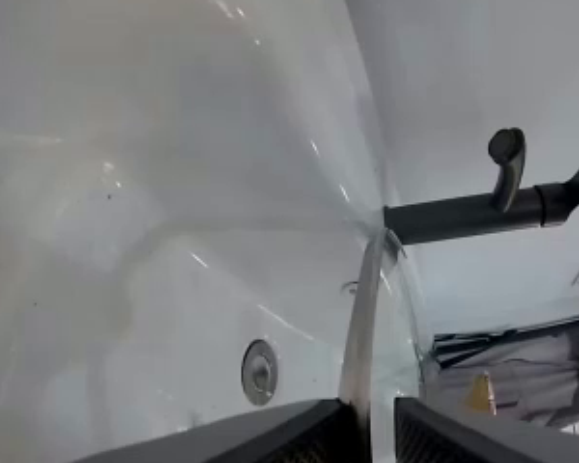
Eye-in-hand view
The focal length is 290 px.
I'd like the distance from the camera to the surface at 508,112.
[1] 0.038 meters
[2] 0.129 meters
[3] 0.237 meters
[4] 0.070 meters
3

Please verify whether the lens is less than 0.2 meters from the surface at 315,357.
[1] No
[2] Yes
1

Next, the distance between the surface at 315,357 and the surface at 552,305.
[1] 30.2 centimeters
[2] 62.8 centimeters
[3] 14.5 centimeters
2

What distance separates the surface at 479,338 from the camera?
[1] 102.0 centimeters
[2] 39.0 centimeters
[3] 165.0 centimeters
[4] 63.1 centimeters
4

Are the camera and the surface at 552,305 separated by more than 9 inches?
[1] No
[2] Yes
2

